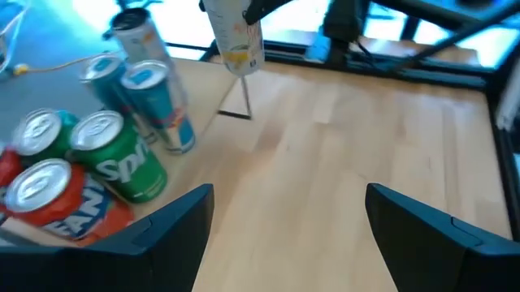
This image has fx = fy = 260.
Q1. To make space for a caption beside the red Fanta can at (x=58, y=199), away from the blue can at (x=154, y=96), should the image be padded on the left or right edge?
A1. left

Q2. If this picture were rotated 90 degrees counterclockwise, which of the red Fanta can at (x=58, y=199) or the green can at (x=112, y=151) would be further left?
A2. the green can

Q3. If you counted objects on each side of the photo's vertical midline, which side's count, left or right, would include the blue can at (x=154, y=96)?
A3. left

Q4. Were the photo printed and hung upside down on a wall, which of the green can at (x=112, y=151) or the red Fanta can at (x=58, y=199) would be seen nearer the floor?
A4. the green can

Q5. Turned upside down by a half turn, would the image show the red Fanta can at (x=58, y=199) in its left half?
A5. no

